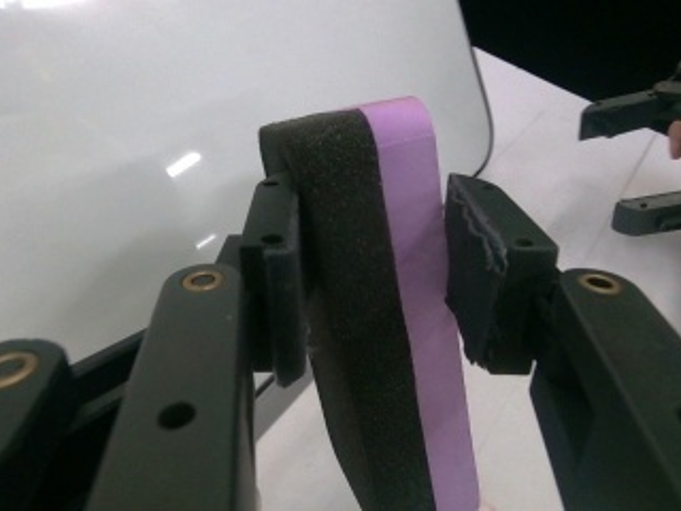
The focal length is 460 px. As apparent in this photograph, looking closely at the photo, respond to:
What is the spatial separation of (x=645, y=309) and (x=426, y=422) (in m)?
0.069

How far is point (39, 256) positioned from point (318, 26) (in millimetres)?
147

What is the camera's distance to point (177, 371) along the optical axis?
57mm

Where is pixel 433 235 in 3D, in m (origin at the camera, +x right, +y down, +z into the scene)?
(0.023, -0.005, 0.112)

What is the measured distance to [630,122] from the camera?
0.270 m

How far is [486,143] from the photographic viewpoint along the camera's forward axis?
1.013ft

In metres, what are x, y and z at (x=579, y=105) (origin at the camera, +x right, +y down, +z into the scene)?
(0.229, -0.143, 0.436)

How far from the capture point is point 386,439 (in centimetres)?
12.0

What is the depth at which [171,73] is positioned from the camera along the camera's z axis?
0.527ft

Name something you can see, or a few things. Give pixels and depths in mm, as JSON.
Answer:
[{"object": "eraser", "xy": [394, 320], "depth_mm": 113}, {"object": "board", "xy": [107, 128], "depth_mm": 147}]

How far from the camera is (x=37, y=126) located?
0.134 metres

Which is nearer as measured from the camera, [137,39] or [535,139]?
[137,39]

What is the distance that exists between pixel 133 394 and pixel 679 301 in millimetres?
342

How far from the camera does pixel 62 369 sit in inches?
2.38

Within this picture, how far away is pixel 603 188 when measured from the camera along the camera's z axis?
35.8 cm

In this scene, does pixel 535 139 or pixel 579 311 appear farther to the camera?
pixel 535 139

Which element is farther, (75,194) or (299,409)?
(299,409)

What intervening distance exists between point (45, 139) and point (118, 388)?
0.100m
